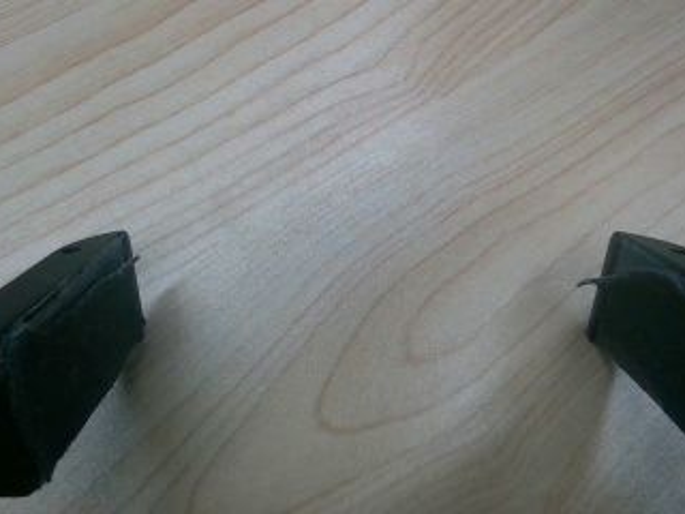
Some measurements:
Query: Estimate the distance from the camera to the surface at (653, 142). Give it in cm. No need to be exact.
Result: The surface at (653, 142) appears at a camera distance of 12 cm.
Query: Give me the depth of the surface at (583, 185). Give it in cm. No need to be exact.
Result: The surface at (583, 185) lies at roughly 11 cm from the camera.
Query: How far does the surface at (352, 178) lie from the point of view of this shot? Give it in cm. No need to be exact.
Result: Along the camera's viewing axis, the surface at (352, 178) is 11 cm out.
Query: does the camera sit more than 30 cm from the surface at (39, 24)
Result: Nope
